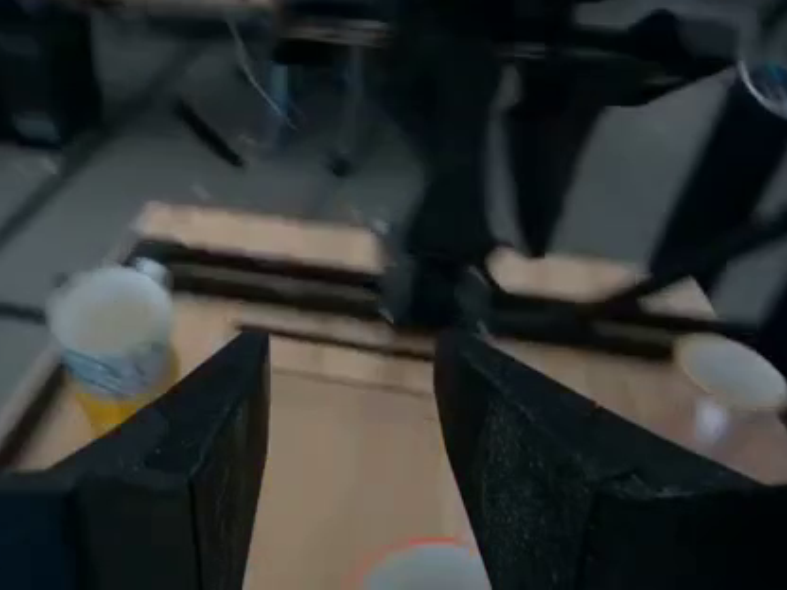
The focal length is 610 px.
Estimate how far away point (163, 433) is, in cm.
6.7
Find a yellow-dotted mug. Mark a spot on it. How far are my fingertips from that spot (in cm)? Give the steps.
Where the fingertips would meet: at (364, 362), depth ≈ 11.0 cm
Yellow-dotted mug: at (110, 305), depth ≈ 45.4 cm
Forward = object depth - fingertip depth = 45.4 - 11.0 = 34.4 cm
Right of the fingertips ≈ -15.6 cm
Down from the fingertips ≈ 1.8 cm
Total distance = sqrt(forward^2 + right^2 + down^2) = sqrt(34.4^2 + (-15.6)^2 + 1.8^2) = 37.8 cm
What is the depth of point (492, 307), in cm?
71.6
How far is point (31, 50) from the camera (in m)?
2.654
